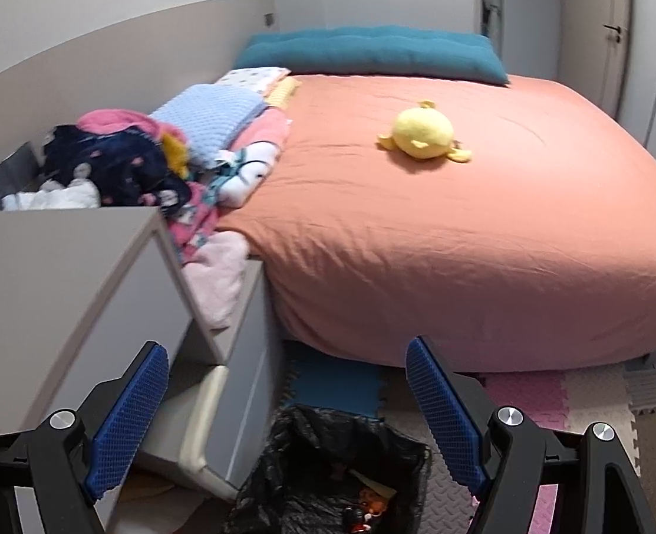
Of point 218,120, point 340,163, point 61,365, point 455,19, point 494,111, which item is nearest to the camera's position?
point 61,365

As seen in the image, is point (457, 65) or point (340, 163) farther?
point (457, 65)

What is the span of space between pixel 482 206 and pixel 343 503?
2.540 ft

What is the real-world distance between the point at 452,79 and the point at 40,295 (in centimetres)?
183.3

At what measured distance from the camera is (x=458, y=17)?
2.147 meters

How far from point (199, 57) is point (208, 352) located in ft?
4.246

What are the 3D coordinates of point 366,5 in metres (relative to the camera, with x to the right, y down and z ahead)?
(0.342, -1.914, 2.159)

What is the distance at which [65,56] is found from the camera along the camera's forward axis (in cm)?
59.6

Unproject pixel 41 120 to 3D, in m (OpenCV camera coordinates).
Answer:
(-0.638, -0.329, 0.575)

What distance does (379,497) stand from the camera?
0.722m

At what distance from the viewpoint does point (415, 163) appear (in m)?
0.944

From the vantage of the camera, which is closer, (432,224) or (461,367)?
(432,224)

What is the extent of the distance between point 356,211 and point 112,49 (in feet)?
2.735

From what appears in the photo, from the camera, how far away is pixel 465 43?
1554 millimetres

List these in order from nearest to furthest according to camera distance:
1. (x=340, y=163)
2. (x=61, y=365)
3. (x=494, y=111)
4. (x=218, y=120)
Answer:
(x=61, y=365) → (x=218, y=120) → (x=340, y=163) → (x=494, y=111)

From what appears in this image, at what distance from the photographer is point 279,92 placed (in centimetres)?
131.4

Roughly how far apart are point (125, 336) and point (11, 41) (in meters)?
0.717

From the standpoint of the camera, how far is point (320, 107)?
127.0 cm

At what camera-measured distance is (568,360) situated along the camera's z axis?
2.811 feet

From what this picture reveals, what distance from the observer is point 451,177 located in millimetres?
889

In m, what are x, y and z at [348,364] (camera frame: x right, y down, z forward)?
(0.062, 0.284, 1.036)

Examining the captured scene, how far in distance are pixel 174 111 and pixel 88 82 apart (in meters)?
0.263

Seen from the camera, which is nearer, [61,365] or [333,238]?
[61,365]
